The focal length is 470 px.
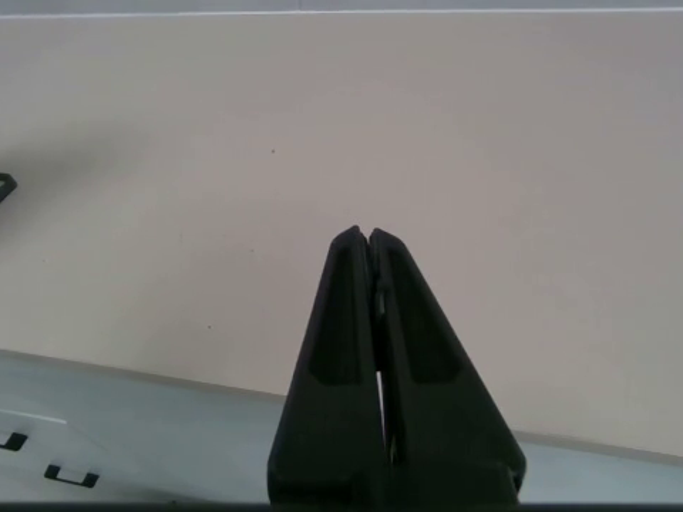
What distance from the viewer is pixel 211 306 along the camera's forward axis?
1.193 feet

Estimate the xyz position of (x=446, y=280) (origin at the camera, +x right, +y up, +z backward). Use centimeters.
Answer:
(8.0, -1.9, -35.7)

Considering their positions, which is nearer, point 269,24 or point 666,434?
point 666,434

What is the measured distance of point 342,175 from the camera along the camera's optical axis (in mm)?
437

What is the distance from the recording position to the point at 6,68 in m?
0.61

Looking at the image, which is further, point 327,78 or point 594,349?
point 327,78

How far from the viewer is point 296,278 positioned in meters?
0.37

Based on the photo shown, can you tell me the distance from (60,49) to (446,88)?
20.35 inches

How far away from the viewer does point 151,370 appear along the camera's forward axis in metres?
0.34

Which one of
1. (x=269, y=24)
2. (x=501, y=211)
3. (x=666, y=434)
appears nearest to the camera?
(x=666, y=434)

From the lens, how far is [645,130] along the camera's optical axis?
1.442ft

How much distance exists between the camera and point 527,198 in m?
0.40

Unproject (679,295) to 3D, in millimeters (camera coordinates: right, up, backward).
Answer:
(241, -28, -333)

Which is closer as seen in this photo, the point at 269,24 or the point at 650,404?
the point at 650,404

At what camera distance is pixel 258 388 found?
12.59 inches

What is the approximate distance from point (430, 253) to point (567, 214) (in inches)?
4.76

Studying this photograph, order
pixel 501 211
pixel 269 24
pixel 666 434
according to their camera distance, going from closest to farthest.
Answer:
pixel 666 434, pixel 501 211, pixel 269 24

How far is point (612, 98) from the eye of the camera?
0.47 metres

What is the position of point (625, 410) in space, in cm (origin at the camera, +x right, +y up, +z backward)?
(17.6, -9.6, -28.9)

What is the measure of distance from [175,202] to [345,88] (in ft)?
0.74

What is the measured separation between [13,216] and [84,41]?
31.5cm

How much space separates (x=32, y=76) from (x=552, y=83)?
2.075ft

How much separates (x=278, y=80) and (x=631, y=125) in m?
0.37
